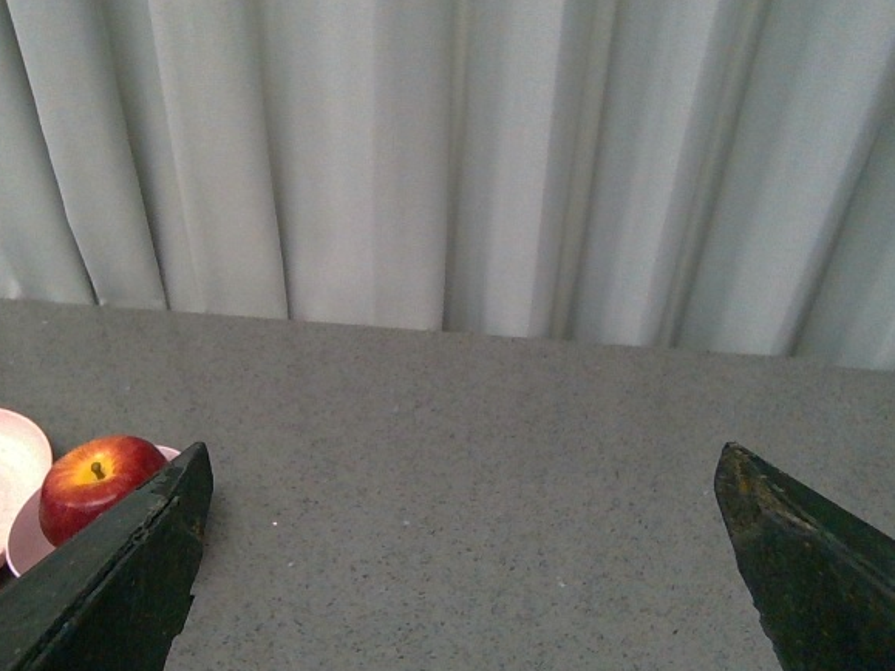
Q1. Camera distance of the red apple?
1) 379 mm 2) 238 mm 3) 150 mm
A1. 1)

